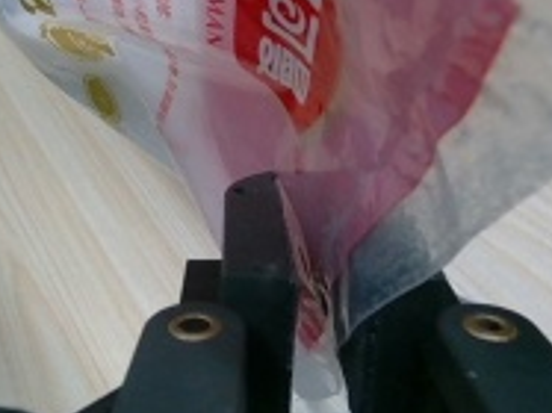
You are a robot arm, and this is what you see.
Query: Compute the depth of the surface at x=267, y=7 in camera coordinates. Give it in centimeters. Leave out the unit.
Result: 9.1
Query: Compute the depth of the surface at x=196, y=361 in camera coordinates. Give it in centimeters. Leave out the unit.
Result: 6.7
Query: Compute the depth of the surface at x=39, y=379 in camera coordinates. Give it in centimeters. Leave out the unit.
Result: 26.1
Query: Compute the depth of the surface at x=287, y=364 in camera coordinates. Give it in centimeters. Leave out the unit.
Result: 8.2
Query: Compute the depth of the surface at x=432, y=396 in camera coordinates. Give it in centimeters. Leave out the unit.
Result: 7.8
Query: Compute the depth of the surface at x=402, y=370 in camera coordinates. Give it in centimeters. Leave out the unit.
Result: 8.1
